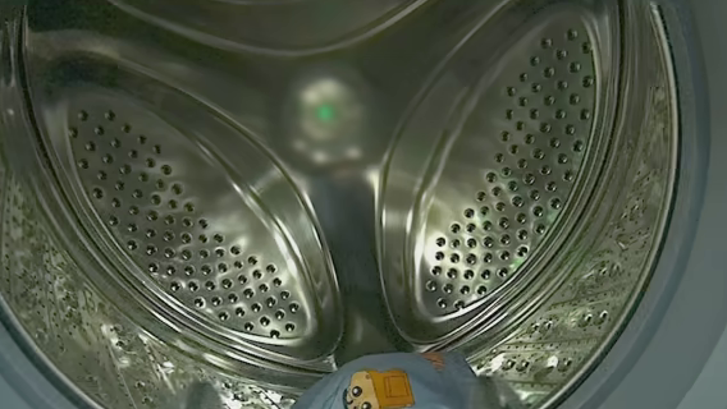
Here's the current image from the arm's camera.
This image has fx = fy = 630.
### Say whether the steel drum at 312,97 is located less than 30 centimeters from the camera that shot this.
no

### Between the steel drum at 312,97 and the point at 85,61, how far is it? Give it in cm. Leave out the unit.
17.3

### Please report the distance between the lens and the point at 346,206. Give it in cm. Leave out the unit.
52.5

